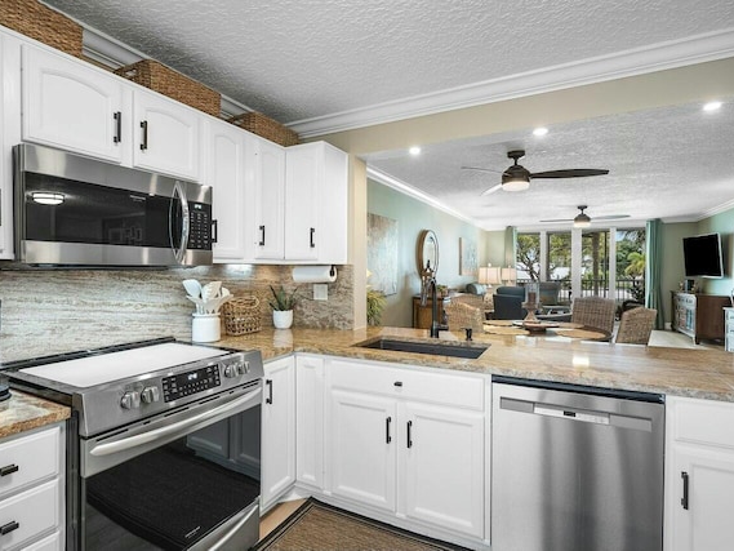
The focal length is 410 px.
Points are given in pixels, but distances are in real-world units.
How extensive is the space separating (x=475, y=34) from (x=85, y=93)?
178cm

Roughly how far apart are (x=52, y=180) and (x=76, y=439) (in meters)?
0.96

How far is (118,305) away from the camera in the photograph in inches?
86.2

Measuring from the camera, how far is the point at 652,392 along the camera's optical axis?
169 cm

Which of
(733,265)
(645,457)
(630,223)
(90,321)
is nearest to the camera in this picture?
(645,457)

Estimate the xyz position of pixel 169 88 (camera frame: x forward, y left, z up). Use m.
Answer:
(2.09, 1.00, 0.95)

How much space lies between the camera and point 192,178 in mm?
2201

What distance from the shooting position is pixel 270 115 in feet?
10.1

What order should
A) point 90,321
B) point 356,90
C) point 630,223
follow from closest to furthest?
point 90,321, point 356,90, point 630,223

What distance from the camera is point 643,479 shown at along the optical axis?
66.7 inches

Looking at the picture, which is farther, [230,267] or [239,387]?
[230,267]

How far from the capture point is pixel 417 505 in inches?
84.0

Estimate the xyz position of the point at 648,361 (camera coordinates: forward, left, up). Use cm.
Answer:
(206, -141, -43)

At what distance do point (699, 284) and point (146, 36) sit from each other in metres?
10.3

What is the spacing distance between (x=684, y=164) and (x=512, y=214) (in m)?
4.01

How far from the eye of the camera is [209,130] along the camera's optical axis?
2296 millimetres

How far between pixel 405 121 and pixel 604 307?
3.51 m

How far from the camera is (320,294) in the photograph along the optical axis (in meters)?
3.23

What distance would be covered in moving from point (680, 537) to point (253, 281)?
9.07 ft

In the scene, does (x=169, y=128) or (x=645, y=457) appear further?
(x=169, y=128)

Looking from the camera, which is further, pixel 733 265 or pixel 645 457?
pixel 733 265

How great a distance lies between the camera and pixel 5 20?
1.49 m

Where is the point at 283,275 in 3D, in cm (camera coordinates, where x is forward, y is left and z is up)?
(336, 68, 0)
